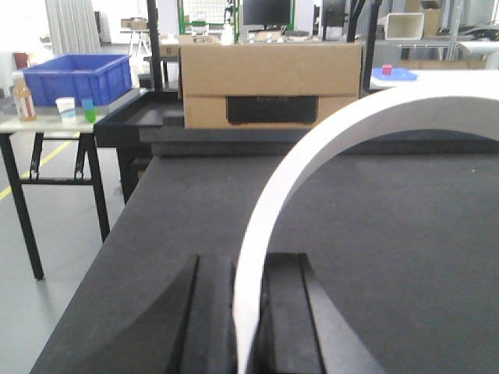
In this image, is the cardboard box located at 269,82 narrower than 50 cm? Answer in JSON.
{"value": true}
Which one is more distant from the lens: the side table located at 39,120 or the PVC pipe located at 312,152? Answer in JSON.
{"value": "side table"}
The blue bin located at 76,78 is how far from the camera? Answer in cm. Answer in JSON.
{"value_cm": 155}
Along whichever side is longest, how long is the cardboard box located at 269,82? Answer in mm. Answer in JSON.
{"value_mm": 455}
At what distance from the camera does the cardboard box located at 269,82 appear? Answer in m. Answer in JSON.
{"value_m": 1.00}
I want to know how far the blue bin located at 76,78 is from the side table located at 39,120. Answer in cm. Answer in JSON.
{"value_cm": 22}
